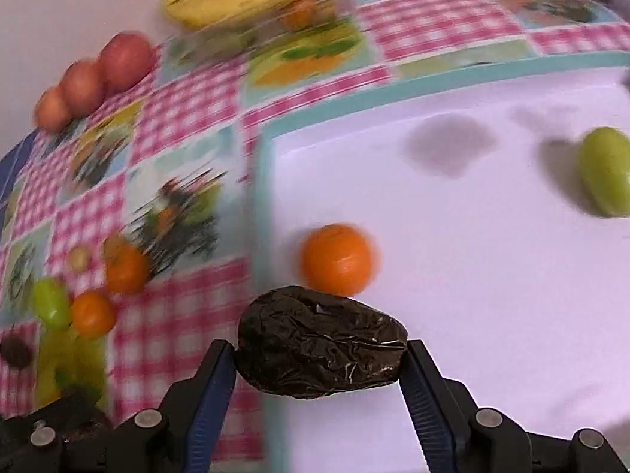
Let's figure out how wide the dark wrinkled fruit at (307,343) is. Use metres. approx. 0.033 m
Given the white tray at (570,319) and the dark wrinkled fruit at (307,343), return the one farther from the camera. the white tray
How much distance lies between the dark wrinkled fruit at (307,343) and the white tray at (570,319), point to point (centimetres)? approx. 13.7 cm
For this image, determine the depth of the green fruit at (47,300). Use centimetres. approx. 24.6 cm
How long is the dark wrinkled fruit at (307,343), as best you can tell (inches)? approx. 2.0 in
